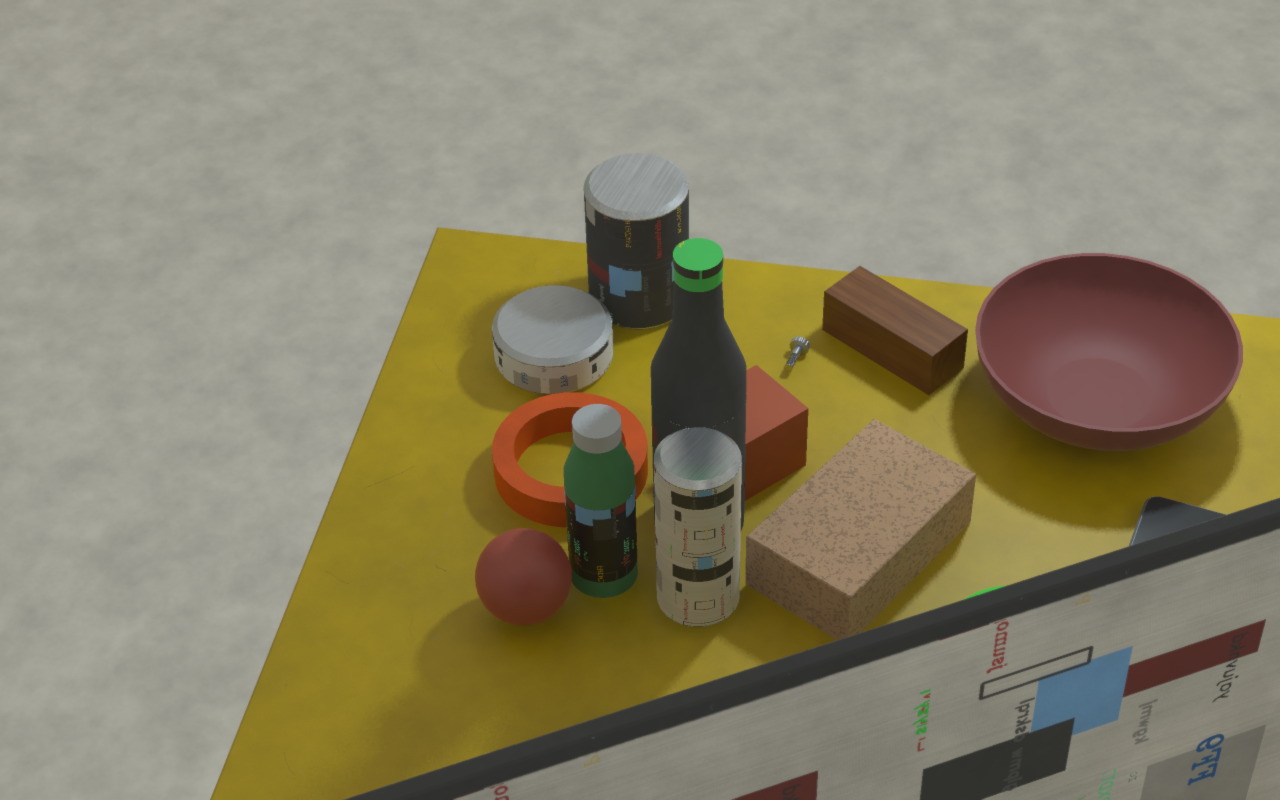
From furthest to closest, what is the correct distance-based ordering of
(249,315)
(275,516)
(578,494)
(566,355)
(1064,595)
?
(249,315)
(275,516)
(566,355)
(578,494)
(1064,595)

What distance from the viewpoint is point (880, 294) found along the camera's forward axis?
5.292ft

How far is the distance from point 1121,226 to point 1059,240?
0.300 ft

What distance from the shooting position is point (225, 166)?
10.520 feet

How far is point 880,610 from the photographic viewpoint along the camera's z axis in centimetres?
144.7

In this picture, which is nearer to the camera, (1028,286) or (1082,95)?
(1028,286)

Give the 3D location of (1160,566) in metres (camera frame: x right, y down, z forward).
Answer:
(0.196, 0.063, 0.852)

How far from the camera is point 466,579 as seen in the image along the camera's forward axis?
1.477 metres

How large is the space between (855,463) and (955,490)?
68 mm

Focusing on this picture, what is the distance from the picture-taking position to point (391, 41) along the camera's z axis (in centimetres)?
341.8

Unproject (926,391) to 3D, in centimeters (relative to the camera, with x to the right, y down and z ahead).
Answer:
(20.1, -0.6, 159.1)

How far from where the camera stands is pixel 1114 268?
63.55 inches

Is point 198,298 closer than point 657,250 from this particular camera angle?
No

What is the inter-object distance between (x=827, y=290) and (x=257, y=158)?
1.758 metres

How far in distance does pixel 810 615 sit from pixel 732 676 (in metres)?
0.635

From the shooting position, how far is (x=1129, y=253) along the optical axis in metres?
3.031

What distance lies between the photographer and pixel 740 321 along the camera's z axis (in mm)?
1652
